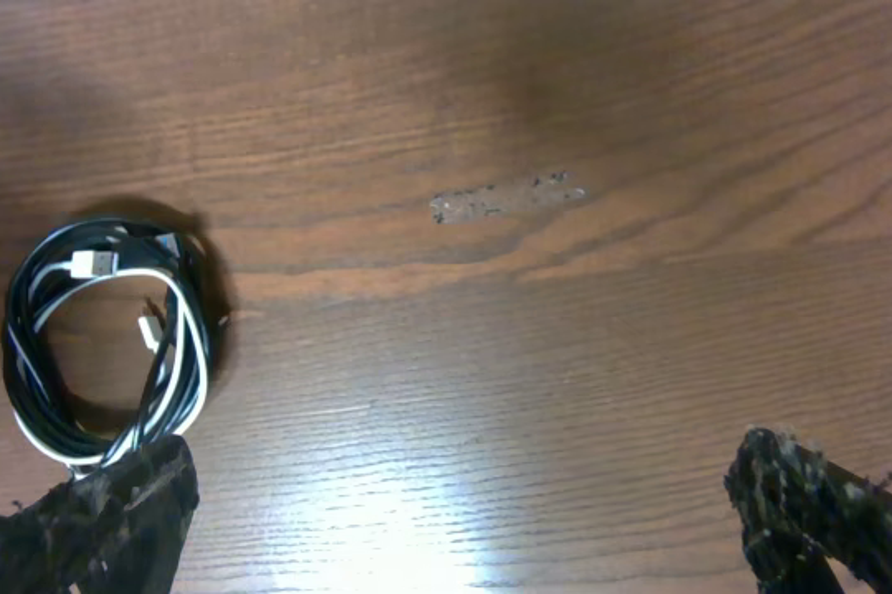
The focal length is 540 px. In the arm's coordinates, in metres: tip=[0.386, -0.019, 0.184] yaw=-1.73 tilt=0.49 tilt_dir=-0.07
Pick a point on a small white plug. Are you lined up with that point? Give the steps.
Small white plug: at (91, 263)
Spot straight below the gripper: (470, 382)
Offset right in the image ≈ -0.196 m
Offset up in the image ≈ 0.061 m
Image right, in the arm's axes = (cos(yaw), sin(yaw)) = (cos(-1.73), sin(-1.73)) = (-0.159, -0.987)
Image up, in the arm's axes = (-sin(yaw), cos(yaw)) = (0.987, -0.159)
Move = offset right × image right + offset up × image up = -0.196 × (-0.159, -0.987) + 0.061 × (0.987, -0.159) = (0.091, 0.184) m
Goal = tip + move = (0.386, -0.019) + (0.091, 0.184) = (0.477, 0.165) m
Distance to move = √(0.091² + 0.184²) = 0.205 m
Lined up (within 0.02 m)? 0.205 ≥ 0.02, so no
